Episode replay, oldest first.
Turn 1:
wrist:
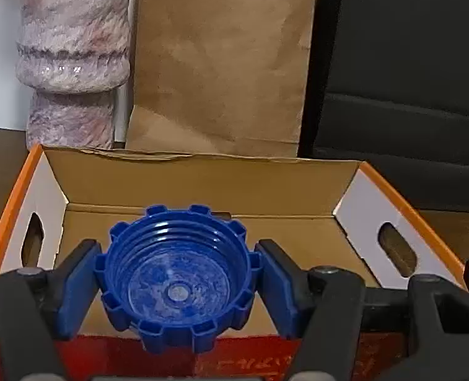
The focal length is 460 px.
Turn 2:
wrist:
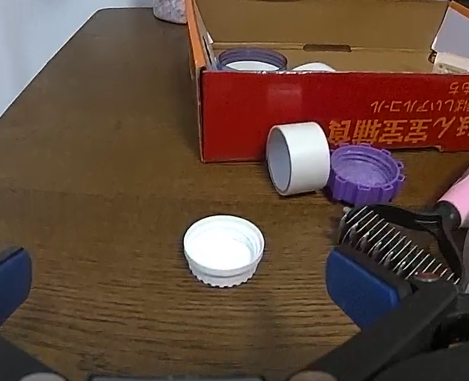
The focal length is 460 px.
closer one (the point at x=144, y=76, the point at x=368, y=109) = point at x=368, y=109
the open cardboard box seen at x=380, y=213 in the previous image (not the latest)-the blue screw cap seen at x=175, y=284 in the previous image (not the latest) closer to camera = blue screw cap
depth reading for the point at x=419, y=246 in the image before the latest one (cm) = 37
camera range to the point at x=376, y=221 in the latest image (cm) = 25
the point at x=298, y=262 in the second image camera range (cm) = 25
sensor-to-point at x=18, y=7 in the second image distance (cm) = 66
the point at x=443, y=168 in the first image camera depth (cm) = 54
